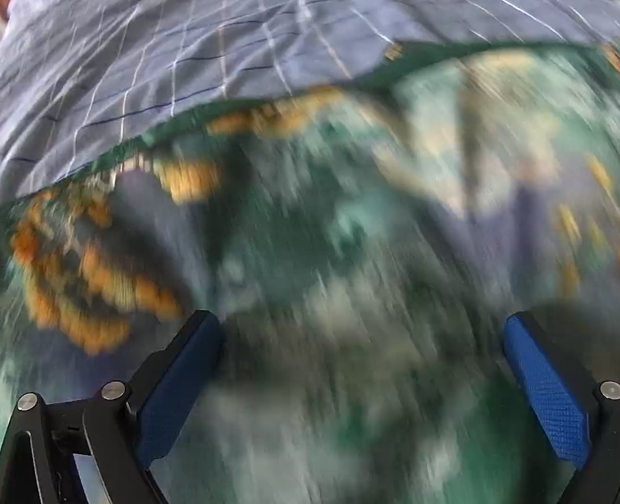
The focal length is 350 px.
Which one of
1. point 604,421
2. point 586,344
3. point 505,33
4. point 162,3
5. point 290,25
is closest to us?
point 604,421

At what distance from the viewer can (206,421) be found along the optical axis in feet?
0.335

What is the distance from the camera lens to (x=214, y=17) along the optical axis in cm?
35.9

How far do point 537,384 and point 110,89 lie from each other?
40.5 cm

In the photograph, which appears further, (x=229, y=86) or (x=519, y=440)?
(x=229, y=86)

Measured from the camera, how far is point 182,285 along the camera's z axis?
0.415 feet

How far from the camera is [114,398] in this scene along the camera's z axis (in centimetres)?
7.2

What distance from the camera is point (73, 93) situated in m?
0.305

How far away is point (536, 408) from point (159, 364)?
0.341 feet

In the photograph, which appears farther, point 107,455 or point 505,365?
point 505,365

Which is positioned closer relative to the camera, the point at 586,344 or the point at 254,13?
the point at 586,344

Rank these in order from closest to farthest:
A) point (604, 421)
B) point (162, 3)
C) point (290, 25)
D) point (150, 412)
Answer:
point (604, 421) < point (150, 412) < point (290, 25) < point (162, 3)

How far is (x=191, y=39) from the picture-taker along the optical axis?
330 millimetres

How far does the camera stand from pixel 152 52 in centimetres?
33.1

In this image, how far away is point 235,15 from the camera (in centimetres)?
35.4

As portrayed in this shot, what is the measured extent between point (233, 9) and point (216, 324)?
420mm

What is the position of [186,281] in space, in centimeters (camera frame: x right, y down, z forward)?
(-4.6, 1.1, 12.7)

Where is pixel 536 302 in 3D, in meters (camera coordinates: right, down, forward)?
(0.082, 0.020, 0.109)

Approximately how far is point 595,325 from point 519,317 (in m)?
0.043

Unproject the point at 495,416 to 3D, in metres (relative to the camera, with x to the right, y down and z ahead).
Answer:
(0.055, 0.053, 0.090)

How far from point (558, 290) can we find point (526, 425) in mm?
54

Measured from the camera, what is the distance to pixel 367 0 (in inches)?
12.06

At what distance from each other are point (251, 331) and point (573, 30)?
41.9 centimetres
